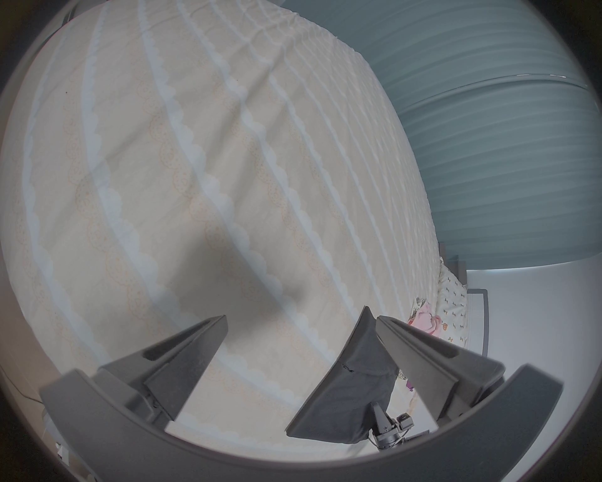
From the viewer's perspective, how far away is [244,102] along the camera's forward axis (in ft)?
0.47

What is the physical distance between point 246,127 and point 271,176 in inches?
2.35

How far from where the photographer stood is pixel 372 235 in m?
0.29

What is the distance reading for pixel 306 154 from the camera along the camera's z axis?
200 millimetres

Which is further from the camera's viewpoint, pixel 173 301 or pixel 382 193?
pixel 382 193

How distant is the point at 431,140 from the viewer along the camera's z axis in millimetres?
927

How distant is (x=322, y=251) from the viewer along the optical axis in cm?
20.4

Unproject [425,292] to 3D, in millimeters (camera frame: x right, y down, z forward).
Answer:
(583, 240, 625)

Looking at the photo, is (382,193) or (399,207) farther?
(399,207)

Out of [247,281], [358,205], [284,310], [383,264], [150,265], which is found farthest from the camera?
[383,264]

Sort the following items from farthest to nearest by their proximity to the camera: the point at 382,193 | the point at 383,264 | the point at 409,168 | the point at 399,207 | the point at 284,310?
the point at 409,168
the point at 399,207
the point at 382,193
the point at 383,264
the point at 284,310

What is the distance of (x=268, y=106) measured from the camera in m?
0.16

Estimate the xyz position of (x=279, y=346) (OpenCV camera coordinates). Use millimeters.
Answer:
(-22, 111, 152)

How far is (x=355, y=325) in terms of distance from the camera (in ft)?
0.79

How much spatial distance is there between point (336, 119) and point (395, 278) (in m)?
0.38

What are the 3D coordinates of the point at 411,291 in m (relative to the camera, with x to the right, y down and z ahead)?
(0.366, 0.166, 0.459)

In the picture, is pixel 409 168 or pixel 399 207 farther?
pixel 409 168

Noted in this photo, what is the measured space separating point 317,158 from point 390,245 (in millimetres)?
266

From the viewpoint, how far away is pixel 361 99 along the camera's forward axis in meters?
0.38

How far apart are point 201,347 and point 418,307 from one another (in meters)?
0.65

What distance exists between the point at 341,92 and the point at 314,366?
539 millimetres

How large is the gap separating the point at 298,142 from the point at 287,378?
28.9cm

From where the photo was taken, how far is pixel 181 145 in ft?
0.35
